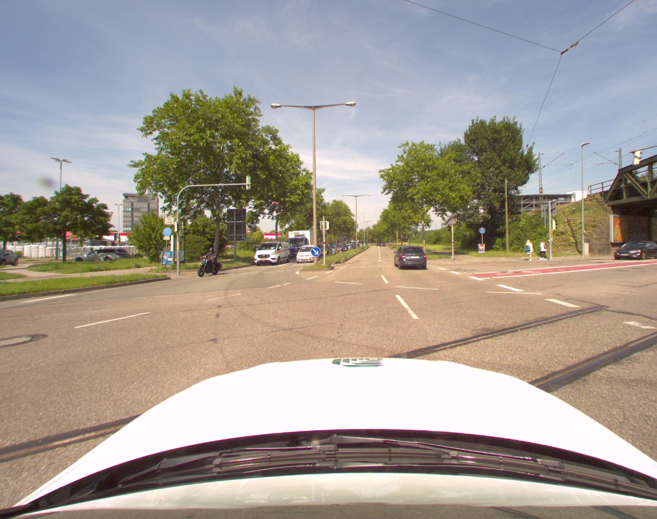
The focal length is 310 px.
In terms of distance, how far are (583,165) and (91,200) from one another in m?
46.6

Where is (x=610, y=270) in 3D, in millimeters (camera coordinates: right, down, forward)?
(14270, 573, 14661)

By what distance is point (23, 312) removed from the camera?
28.8ft

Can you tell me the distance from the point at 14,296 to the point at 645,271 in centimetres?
2546

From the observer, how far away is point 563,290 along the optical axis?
29.8 feet

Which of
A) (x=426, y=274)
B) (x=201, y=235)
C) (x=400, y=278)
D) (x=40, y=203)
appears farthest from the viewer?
(x=201, y=235)

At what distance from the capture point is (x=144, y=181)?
71.5 feet

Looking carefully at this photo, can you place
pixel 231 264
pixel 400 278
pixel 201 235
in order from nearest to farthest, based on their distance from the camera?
pixel 400 278
pixel 231 264
pixel 201 235

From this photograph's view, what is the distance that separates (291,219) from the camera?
50.9 m

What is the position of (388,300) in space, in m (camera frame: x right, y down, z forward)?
(1.65, 1.09, 8.39)

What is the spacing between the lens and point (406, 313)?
6.71 metres

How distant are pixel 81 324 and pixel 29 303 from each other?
525cm

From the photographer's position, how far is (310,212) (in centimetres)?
5357

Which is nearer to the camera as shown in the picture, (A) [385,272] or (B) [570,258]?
(A) [385,272]

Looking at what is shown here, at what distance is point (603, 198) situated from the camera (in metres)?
30.9

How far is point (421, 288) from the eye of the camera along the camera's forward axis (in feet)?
34.2

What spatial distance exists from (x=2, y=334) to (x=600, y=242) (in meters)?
38.9

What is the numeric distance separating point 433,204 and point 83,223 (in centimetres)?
3281

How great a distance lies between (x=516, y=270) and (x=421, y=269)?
16.9ft

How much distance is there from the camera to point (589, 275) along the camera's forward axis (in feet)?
41.5

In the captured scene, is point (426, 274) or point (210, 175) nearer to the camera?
point (426, 274)

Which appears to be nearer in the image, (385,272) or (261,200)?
(385,272)

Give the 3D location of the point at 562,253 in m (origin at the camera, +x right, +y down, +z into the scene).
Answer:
(22.13, -0.52, 27.60)
